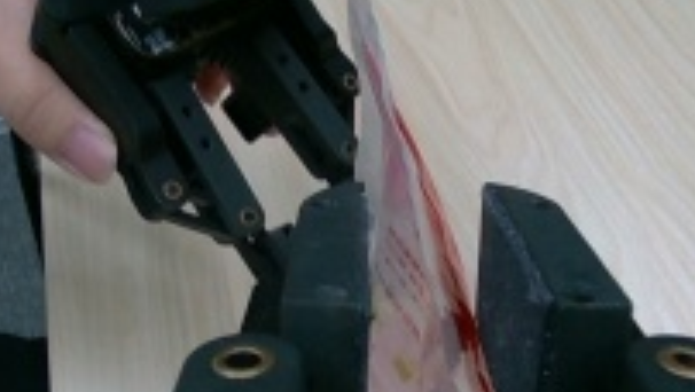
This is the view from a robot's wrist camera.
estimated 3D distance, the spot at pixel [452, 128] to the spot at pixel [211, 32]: 0.211 meters
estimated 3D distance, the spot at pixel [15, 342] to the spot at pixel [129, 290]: 0.137 meters
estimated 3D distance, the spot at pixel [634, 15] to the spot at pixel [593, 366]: 0.417 meters
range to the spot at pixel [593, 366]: 0.076 meters
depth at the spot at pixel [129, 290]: 0.354 meters
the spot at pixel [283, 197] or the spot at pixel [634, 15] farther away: the spot at pixel [634, 15]
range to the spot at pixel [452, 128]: 0.401 meters
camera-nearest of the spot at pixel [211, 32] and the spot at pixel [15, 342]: the spot at pixel [211, 32]
